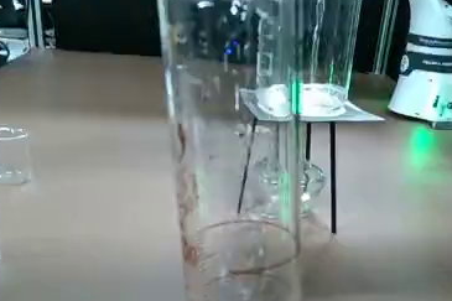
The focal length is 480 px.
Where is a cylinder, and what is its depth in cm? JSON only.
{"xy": [227, 30], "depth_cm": 10.4}
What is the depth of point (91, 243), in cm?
46.4
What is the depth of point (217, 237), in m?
0.120
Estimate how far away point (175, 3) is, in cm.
10.3
